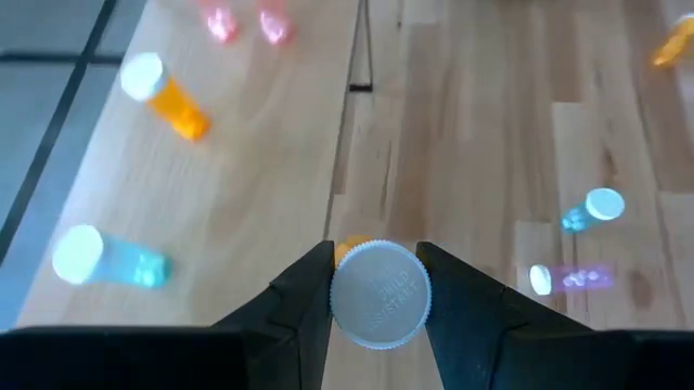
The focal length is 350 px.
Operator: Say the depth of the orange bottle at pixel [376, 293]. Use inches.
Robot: Its depth is about 3.4 inches.
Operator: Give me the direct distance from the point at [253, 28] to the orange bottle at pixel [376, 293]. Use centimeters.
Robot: Estimated: 27.1 centimeters.
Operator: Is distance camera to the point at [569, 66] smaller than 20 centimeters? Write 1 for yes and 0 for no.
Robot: 0
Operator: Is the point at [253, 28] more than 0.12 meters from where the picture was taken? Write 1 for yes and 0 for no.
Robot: 1
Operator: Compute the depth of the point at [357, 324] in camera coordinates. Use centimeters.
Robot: I'd say 8.7 centimeters.
